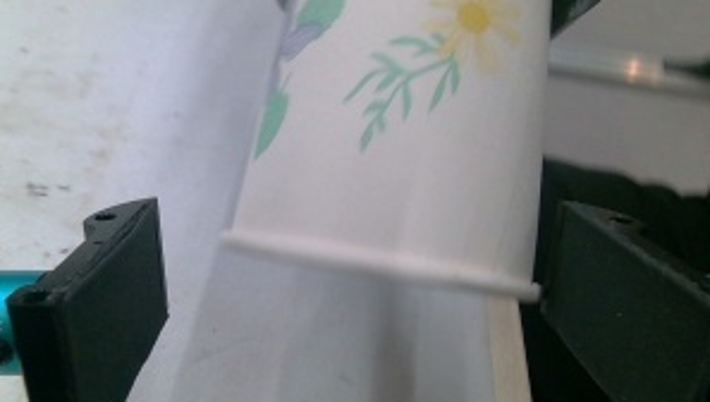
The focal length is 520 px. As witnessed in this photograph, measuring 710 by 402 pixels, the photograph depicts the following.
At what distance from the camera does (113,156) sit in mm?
195

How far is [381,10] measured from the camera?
95 mm

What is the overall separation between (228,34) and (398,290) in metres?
0.149

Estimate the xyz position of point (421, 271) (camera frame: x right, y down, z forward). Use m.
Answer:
(0.011, 0.011, 0.085)

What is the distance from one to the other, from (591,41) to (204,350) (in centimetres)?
124.8

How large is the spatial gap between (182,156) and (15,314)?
0.460 ft

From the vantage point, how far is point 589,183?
0.333 metres

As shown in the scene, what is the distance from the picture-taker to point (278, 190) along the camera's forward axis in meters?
0.091

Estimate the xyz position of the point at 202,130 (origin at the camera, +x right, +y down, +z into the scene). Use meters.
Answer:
(-0.063, -0.029, 0.208)

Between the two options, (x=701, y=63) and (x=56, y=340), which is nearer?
(x=56, y=340)

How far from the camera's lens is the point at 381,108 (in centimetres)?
9.0

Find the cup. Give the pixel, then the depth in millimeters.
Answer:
[400, 118], 90 millimeters

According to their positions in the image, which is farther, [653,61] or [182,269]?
[653,61]

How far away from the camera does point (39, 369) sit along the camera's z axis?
67 millimetres

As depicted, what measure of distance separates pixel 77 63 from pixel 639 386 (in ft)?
0.776

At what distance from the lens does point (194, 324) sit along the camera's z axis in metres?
0.160

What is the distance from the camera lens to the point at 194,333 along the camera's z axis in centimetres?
15.8
